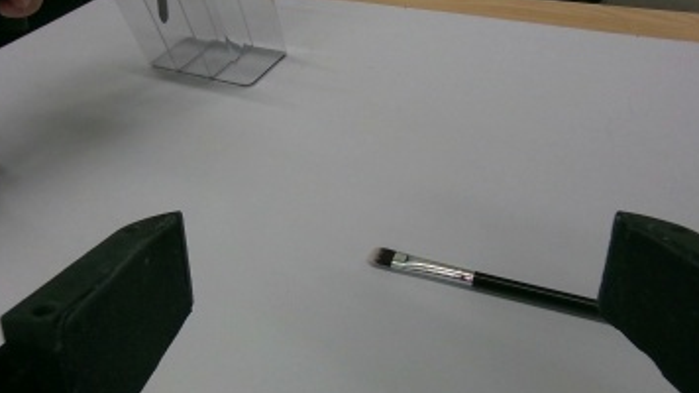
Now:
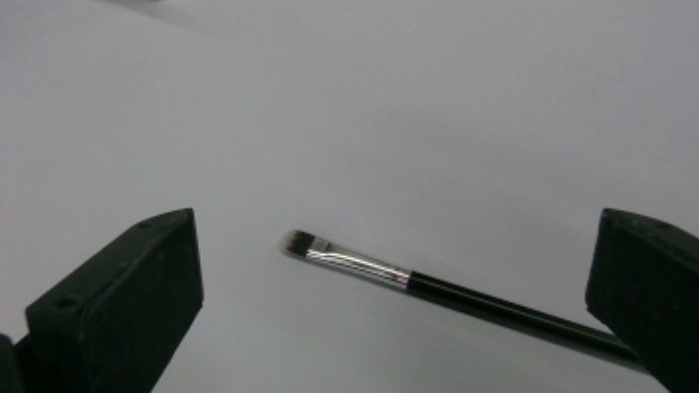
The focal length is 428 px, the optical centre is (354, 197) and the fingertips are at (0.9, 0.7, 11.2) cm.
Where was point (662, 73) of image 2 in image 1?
[669, 117]
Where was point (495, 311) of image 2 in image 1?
[547, 298]
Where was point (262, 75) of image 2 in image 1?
[337, 136]
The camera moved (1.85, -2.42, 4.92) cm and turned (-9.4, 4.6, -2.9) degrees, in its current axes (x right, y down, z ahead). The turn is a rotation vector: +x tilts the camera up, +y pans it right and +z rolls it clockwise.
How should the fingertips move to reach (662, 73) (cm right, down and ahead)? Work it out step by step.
Same point in image 1: (669, 117)
Lens distortion: small
With the camera's turn undone = (669, 117) rotated by (9.4, -4.6, 2.9) degrees = (636, 63)
Shift in x = 636 − 662 = -26 px
Pixels from centre = 636 − 354 = 282 px
Depth = (focal length × move right − pixels from centre × move ahead) / shift = (428 × 1.85 − 282 × 4.92) / (-26) = (791.8 − 1387.44) / (-26) = -595.64 / (-26) = 22.9 cm
Right of the camera ≈ 16.6 cm
Down from the camera ≈ -6.7 cm
Offset = (right, down, depth) − fingertips = (16.6, -6.7, 22.9) − (0.9, 0.7, 11.2) = (15.7, -7.4, 11.7) cm
Between the fingers? no
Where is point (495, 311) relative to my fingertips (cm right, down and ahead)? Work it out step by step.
Same point in image 1: (547, 298)
Lens distortion: small
With the camera's turn undone = (547, 298) rotated by (9.4, -4.6, 2.9) degrees = (499, 232)
Shift in y = 232 − 311 = -79 px
Pixels from centre = 232 − 197 = 35 px
Depth = (focal length × move down − pixels from centre × move ahead) / shift = (428 × (-2.42) − 35 × 4.92) / (-79) = (-1035.76 − 172.2) / (-79) = -1207.96 / (-79) = 15.3 cm
Right of the camera = (x − centre x) × depth / focal length = (495 − 354) × 15.3 / 428 = 5.0 cm
Down from the camera = (y − centre y) × depth / focal length = (311 − 197) × 15.3 / 428 = 4.1 cm
Offset = (right, down, depth) − fingertips = (5.0, 4.1, 15.3) − (0.9, 0.7, 11.2) = (4.1, 3.4, 4.1) cm
Between the fingers? no
